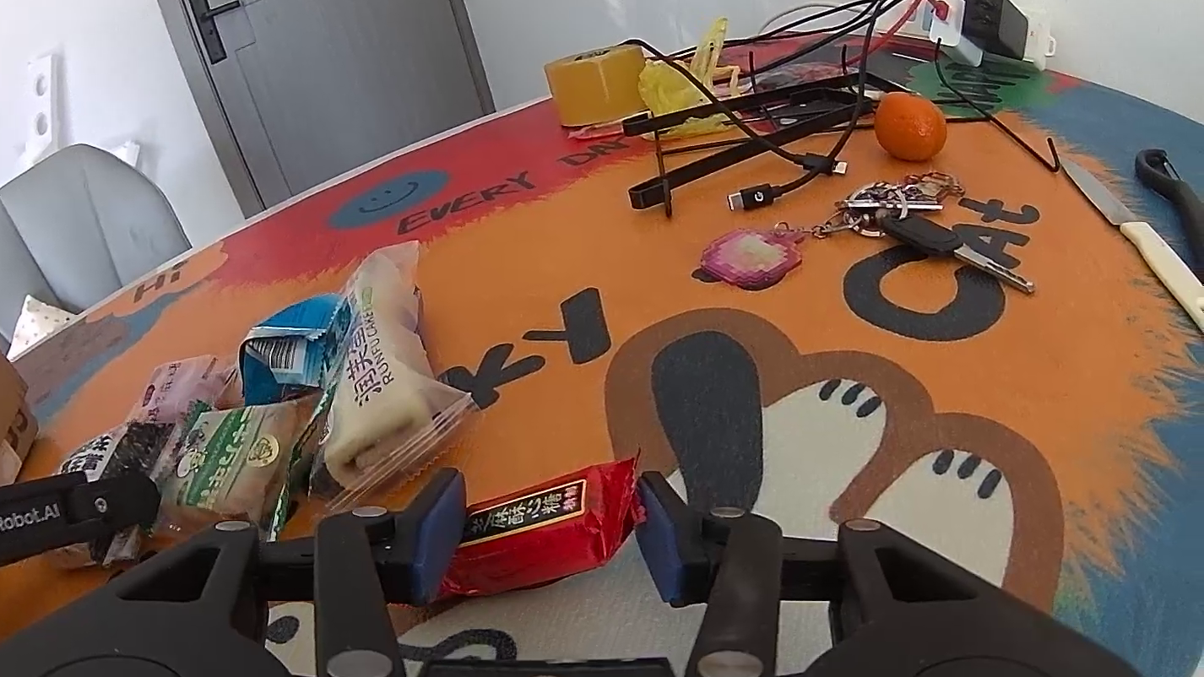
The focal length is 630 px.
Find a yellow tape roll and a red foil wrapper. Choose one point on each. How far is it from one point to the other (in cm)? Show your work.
Yellow tape roll: pixel (592, 87), depth ≈ 44.4 cm
Red foil wrapper: pixel (545, 533), depth ≈ 11.8 cm
Gap in the image plane ≈ 22.4 cm
Depth gap = 44.4 − 11.8 = 32.6 cm
Total distance = √(gap in the image plane² + depth gap²) = √(22.4² + 32.6²) = 39.6 cm
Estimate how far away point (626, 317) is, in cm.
24.4
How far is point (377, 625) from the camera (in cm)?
6.4
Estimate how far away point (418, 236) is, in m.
0.37
